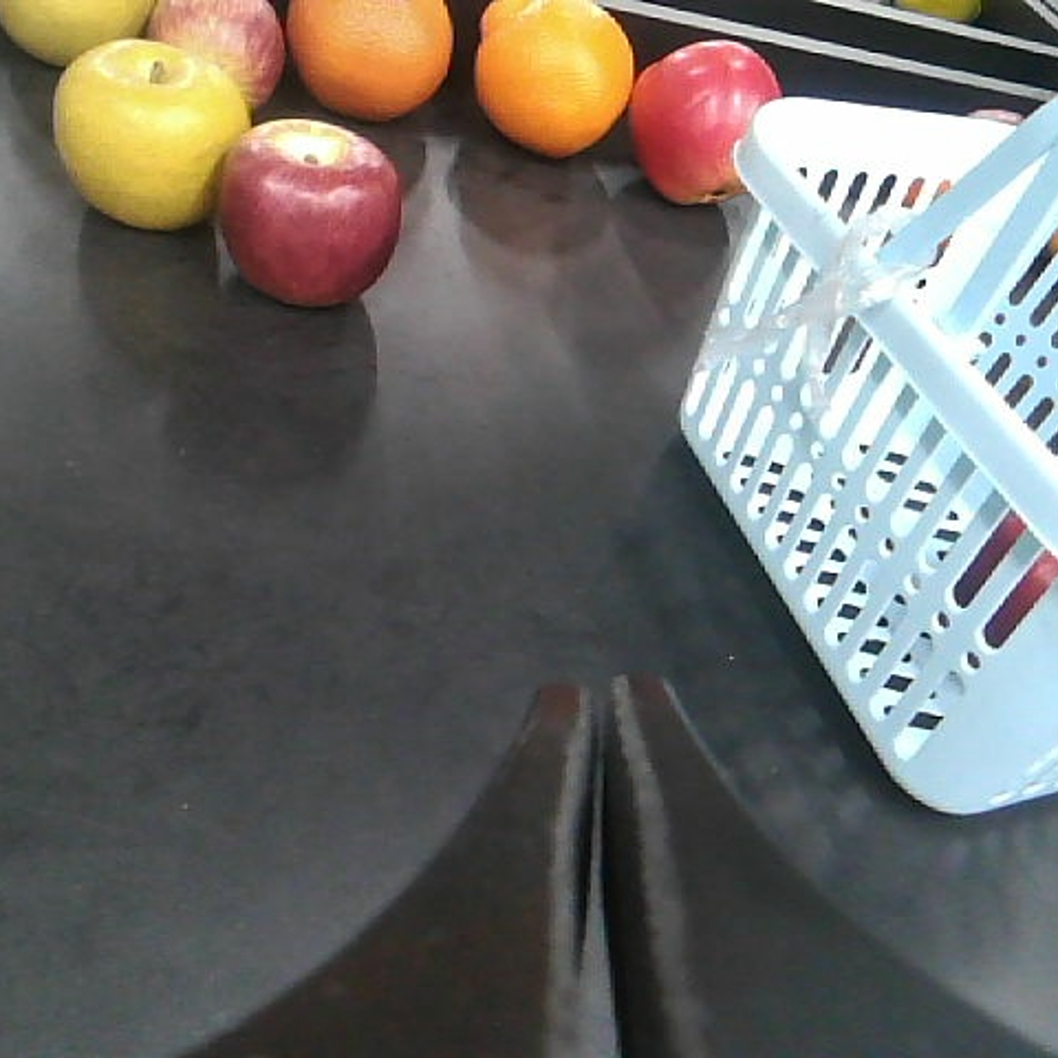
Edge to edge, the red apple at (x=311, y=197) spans 3.1 inches.
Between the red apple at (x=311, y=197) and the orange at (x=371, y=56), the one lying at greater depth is the orange.
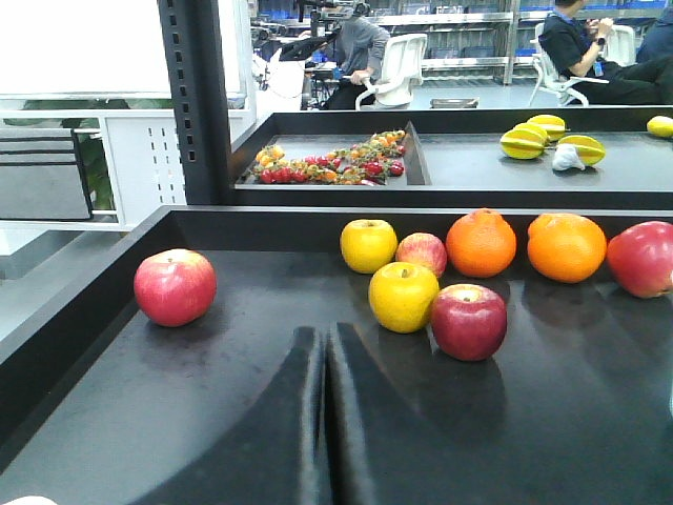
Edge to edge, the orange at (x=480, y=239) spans 3.7 inches.
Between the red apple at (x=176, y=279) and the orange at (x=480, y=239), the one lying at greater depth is the orange.
